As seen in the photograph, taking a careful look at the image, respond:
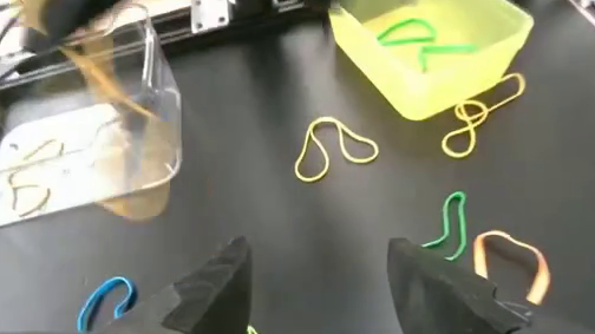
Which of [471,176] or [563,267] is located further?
[471,176]

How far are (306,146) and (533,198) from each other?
0.202 meters

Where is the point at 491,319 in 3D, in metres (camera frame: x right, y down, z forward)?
(0.032, 0.025, 0.062)

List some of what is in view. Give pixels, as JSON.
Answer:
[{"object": "yellow band", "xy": [341, 142]}, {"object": "tan rubber band", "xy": [113, 89]}]

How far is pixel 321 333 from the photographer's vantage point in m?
0.280

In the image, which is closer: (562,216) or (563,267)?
(563,267)

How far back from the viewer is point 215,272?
7.9 centimetres

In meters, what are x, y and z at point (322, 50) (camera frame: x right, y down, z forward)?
(0.030, -0.138, 0.463)

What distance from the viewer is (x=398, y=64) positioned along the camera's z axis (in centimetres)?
34.1

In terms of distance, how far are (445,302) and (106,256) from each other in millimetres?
346

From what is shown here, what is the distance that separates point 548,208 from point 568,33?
22.3cm

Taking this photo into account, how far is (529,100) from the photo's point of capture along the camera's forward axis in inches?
14.81

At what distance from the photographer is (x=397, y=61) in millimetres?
343

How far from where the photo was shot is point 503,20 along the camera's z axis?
0.366 metres

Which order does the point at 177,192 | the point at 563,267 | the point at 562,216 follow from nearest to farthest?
the point at 563,267 → the point at 562,216 → the point at 177,192

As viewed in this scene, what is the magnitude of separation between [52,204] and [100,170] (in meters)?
0.059

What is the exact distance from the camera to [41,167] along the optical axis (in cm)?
42.1

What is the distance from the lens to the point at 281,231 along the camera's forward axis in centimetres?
33.4
